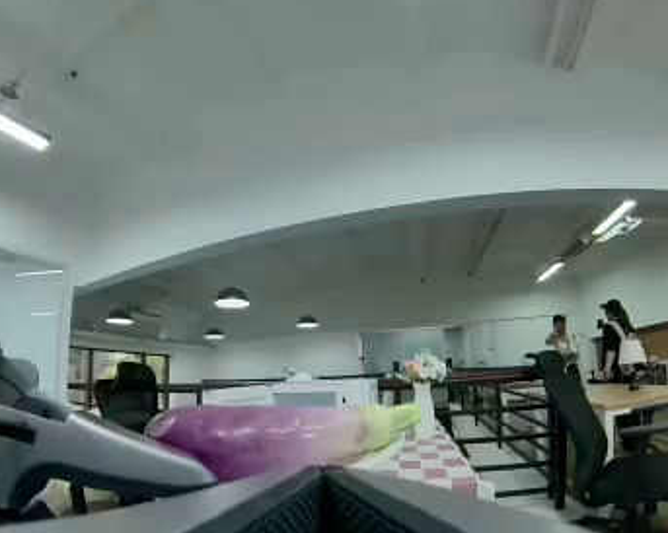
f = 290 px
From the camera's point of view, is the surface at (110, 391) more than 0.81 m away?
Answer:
yes
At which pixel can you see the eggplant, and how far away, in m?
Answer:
(271, 436), 0.15 m
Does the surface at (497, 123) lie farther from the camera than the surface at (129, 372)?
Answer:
yes
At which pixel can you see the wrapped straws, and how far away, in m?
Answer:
I don't see any wrapped straws in this image.
